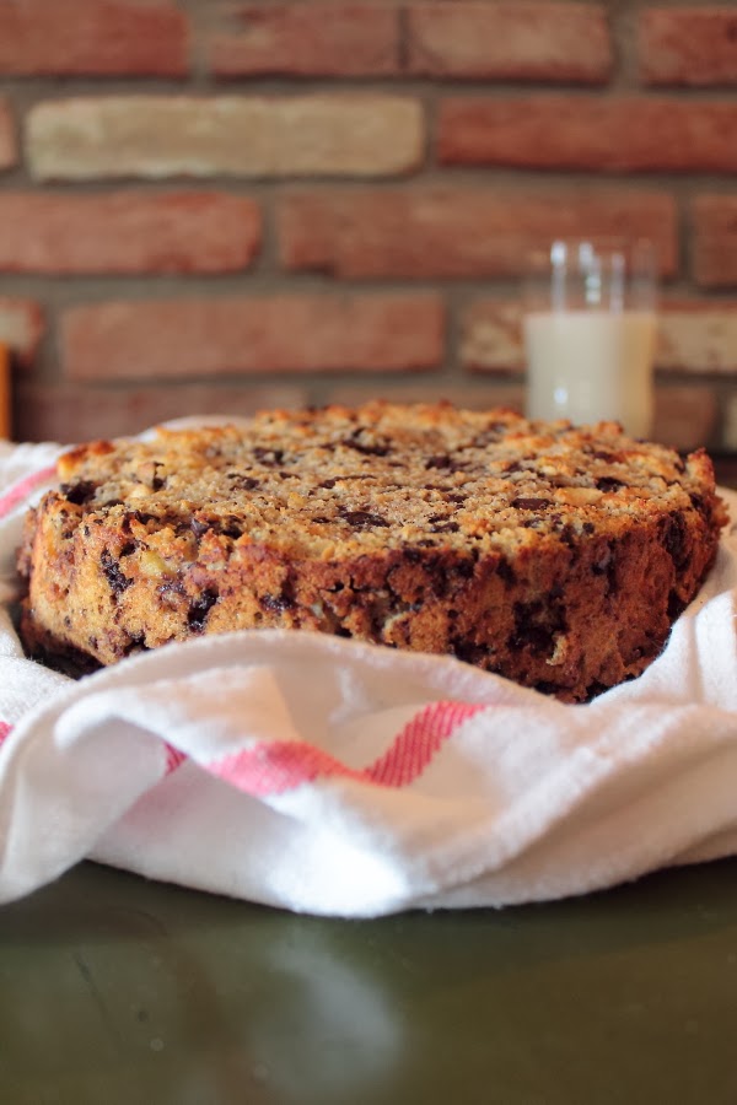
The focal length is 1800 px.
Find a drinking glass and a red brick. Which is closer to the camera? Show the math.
Drinking glass: pixel (592, 332), depth ≈ 87.9 cm
Red brick: pixel (458, 226), depth ≈ 99.9 cm
Comparison: 87.9 < 99.9
Answer: drinking glass
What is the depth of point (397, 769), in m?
0.500
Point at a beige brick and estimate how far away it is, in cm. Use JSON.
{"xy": [225, 138], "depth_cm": 97.6}
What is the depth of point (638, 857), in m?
0.494
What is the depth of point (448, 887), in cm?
48.2
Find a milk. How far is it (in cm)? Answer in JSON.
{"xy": [591, 366], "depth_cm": 88.3}
